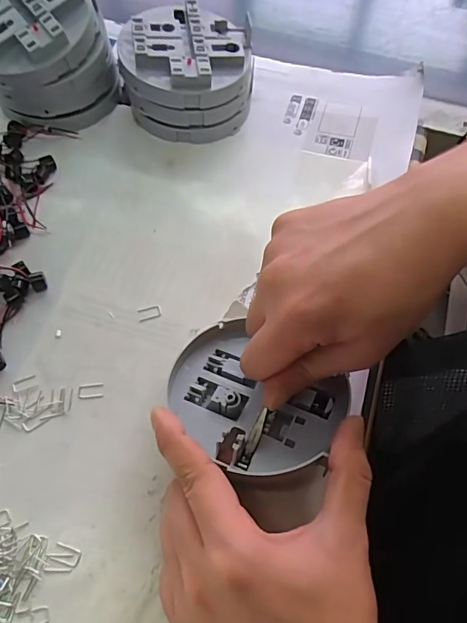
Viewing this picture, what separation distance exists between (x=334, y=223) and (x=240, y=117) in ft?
0.671

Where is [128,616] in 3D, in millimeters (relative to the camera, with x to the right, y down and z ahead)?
(-55, 161, 223)

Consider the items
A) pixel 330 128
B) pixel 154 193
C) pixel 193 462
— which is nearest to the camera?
pixel 193 462

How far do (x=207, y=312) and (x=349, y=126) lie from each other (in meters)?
0.211

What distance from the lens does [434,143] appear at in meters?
0.408

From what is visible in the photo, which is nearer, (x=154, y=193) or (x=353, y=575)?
(x=353, y=575)

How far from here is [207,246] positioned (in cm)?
34.1

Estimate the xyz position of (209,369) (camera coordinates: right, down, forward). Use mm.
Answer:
(-15, 37, 281)

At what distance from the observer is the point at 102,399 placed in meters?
0.281

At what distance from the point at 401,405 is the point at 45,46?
0.403 meters

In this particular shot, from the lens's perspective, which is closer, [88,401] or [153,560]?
[153,560]

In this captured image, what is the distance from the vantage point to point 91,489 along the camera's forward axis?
25.5 centimetres

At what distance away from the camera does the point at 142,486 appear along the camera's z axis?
0.257 m

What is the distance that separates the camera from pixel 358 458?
0.728 feet

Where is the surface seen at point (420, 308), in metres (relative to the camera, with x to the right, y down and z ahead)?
(0.089, -0.001, 0.218)

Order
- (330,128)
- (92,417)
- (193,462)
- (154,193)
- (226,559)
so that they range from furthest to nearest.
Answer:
1. (330,128)
2. (154,193)
3. (92,417)
4. (193,462)
5. (226,559)

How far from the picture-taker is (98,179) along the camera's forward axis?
369 millimetres

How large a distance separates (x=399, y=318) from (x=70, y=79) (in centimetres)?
30.1

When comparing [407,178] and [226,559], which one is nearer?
[226,559]

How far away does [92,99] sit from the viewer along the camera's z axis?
38.2 cm

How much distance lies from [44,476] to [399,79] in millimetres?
426

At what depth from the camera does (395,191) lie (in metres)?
0.228

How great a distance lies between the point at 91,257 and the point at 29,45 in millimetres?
151
